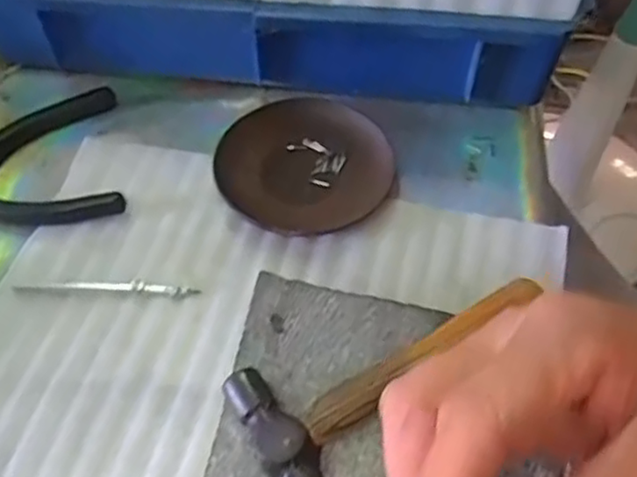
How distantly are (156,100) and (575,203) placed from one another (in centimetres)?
79.6

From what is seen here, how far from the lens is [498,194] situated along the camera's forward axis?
0.448 m

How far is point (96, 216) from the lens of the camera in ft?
1.388

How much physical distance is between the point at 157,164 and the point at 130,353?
0.454 feet

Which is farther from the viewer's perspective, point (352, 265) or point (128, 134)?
point (128, 134)

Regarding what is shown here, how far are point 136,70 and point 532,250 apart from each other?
0.306 meters

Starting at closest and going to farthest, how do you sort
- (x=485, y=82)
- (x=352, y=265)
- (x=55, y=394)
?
(x=55, y=394), (x=352, y=265), (x=485, y=82)

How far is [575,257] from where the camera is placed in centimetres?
56.8

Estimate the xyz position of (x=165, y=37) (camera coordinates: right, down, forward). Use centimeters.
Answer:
(-10.5, -13.8, 45.5)

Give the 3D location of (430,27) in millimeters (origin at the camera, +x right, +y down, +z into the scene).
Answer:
(70, -132, 415)

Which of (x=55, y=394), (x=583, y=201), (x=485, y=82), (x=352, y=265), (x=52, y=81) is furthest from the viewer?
(x=583, y=201)

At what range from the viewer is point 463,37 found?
0.417 metres

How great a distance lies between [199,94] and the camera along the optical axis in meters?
0.491

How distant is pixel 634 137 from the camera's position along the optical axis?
122.7 centimetres

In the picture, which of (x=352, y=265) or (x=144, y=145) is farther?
(x=144, y=145)

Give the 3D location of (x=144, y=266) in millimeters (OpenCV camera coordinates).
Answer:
(-108, 17, 411)

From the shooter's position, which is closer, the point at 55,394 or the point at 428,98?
the point at 55,394

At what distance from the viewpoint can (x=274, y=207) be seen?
43.0 centimetres

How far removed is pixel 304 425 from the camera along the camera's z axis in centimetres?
28.1

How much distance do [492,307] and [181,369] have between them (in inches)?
6.83

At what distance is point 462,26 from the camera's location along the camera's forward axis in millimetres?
413

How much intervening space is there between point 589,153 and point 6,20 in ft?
2.742

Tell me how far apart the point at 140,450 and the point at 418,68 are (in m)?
0.296
